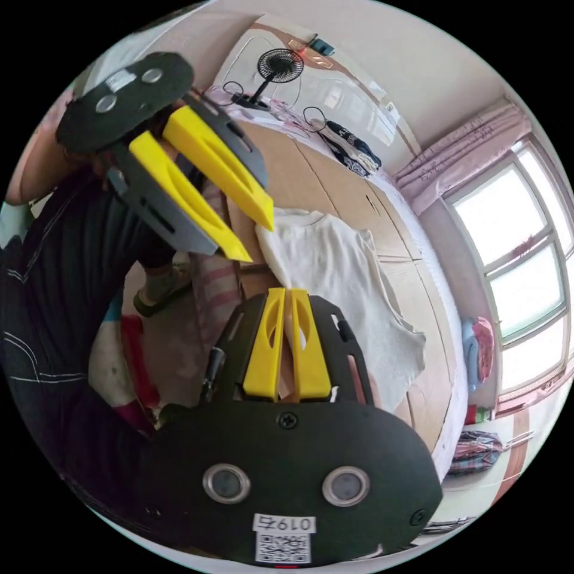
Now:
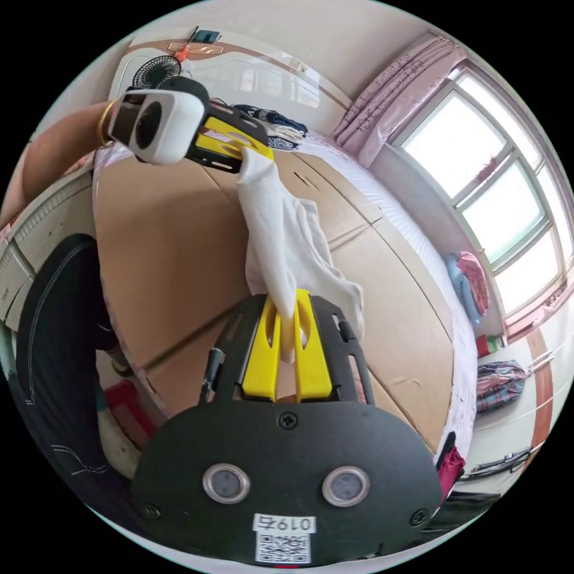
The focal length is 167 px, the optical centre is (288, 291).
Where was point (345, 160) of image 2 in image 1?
[401, 202]
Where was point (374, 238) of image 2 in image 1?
[413, 272]
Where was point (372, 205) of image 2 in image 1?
[415, 247]
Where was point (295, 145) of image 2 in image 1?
[367, 174]
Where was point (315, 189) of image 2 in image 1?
[378, 214]
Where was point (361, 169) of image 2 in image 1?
[412, 214]
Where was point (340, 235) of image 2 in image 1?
[393, 257]
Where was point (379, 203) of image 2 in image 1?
[421, 248]
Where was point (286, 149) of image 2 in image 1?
[360, 175]
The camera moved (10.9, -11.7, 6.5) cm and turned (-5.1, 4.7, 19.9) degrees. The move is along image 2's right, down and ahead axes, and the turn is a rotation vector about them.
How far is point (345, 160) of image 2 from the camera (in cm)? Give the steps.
Same point in image 1: (401, 202)
Lens distortion: too large to triangulate
Estimated depth: about 129.3 cm
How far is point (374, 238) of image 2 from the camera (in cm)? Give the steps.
Same point in image 1: (413, 272)
Lens distortion: too large to triangulate
Estimated depth: about 60.7 cm
